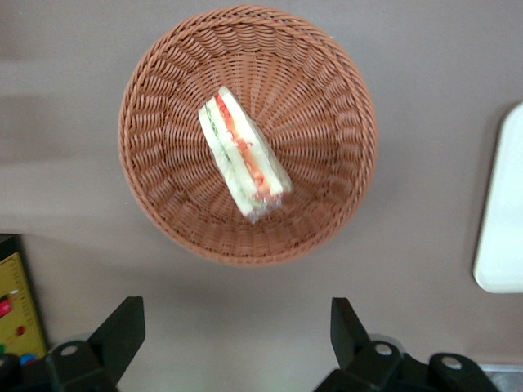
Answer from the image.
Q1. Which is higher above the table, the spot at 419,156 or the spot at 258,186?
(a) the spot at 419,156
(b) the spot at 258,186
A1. b

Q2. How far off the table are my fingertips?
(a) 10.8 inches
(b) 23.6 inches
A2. a

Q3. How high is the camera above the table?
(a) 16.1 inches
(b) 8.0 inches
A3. a

